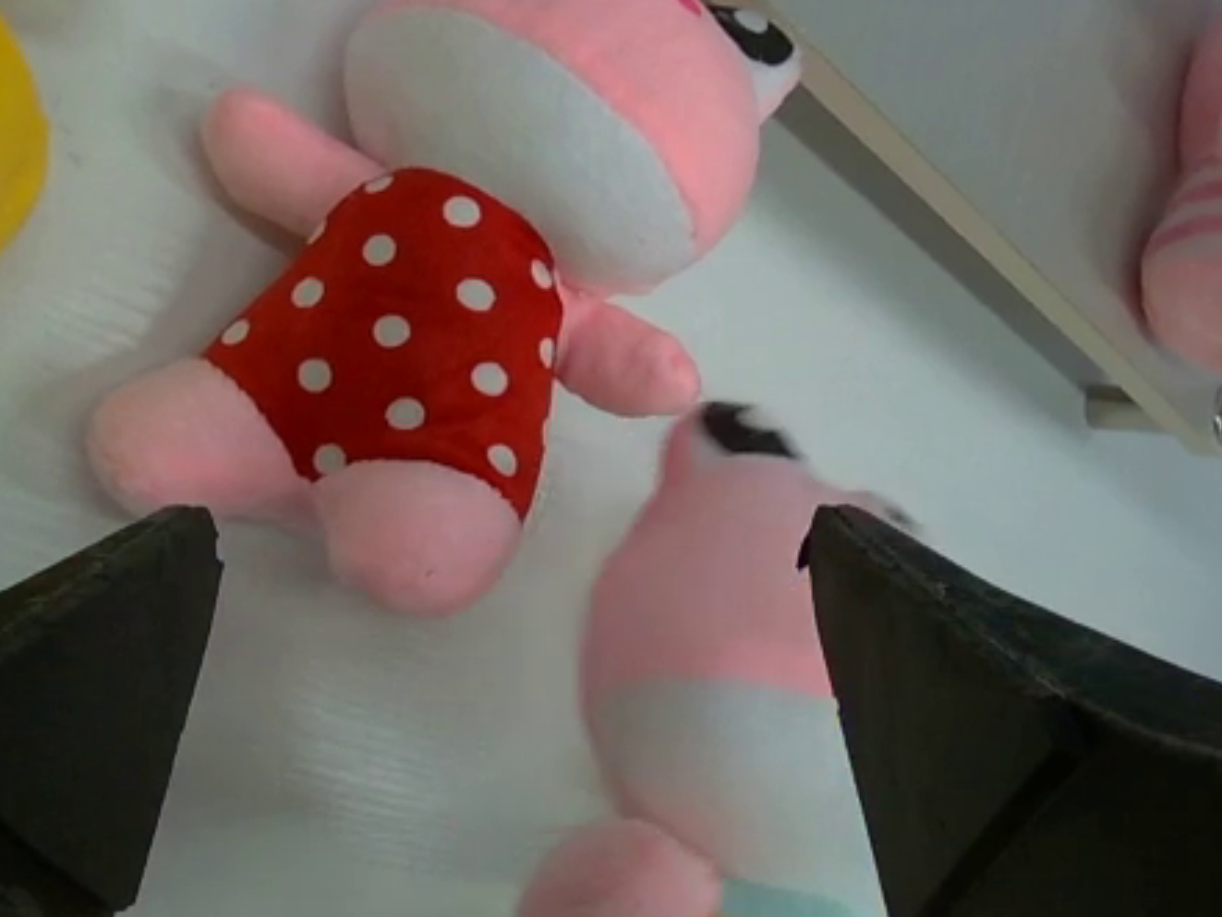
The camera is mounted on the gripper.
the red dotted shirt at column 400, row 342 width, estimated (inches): 2.8
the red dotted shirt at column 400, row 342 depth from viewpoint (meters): 0.243
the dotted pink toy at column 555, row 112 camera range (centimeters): 24.1
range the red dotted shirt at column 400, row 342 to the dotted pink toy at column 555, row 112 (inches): 2.4
